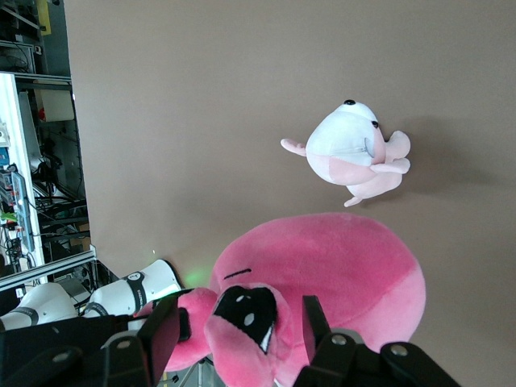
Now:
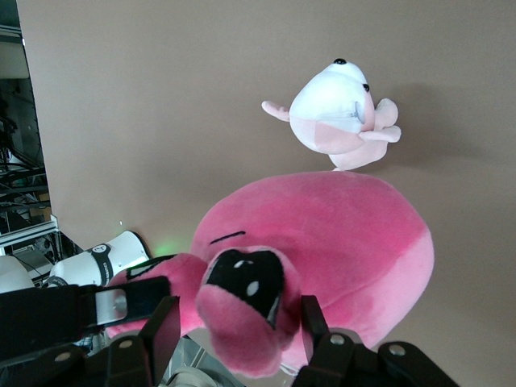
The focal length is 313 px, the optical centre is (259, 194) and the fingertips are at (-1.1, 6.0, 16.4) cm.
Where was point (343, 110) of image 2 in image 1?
[354, 145]
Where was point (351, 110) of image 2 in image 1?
[361, 146]
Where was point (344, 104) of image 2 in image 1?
[354, 140]
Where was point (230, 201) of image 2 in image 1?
[241, 242]
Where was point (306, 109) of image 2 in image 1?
[320, 146]
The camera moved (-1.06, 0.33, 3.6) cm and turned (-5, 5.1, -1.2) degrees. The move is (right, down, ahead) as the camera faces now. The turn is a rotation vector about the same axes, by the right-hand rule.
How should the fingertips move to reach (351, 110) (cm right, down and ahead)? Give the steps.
Match in image 1: (361, 146)
Lens distortion: small
Corrected for the turn = (361, 146) rotated by (5, -5.1, 1.2) degrees = (334, 121)
Disparity in x = 334 - 351 = -17 px
Pixels from centre = 334 - 259 = 75 px
Depth = (focal length * move right - pixels from centre * move ahead) / disparity = (313 * (-1.06) - 75 * 3.6) / (-17) = (-331.78 - 270) / (-17) = -601.78 / (-17) = 35.4 cm
Right of the camera = (x - centre x) * depth / focal length = (351 - 259) * 35.4 / 313 = 10.4 cm
Down from the camera = (y - centre y) * depth / focal length = (110 - 194) * 35.4 / 313 = -9.5 cm
From the fingertips = (right, down, depth) - fingertips = (10.4, -9.5, 35.4) - (-1.1, 6.0, 16.4) = (11.5, -15.5, 19.0) cm
Between the fingers? no
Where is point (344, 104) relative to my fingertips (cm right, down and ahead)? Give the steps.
Match in image 1: (354, 140)
Lens distortion: small
Corrected for the turn = (354, 140) rotated by (5, -5.1, 1.2) degrees = (327, 115)
Disparity in x = 327 - 344 = -17 px
Pixels from centre = 327 - 259 = 68 px
Depth = (focal length * move right - pixels from centre * move ahead) / disparity = (313 * (-1.06) - 68 * 3.6) / (-17) = (-331.78 - 244.8) / (-17) = -576.58 / (-17) = 33.9 cm
Right of the camera = (x - centre x) * depth / focal length = (344 - 259) * 33.9 / 313 = 9.2 cm
Down from the camera = (y - centre y) * depth / focal length = (104 - 194) * 33.9 / 313 = -9.7 cm
From the fingertips = (right, down, depth) - fingertips = (9.2, -9.7, 33.9) - (-1.1, 6.0, 16.4) = (10.3, -15.7, 17.5) cm
Between the fingers? no
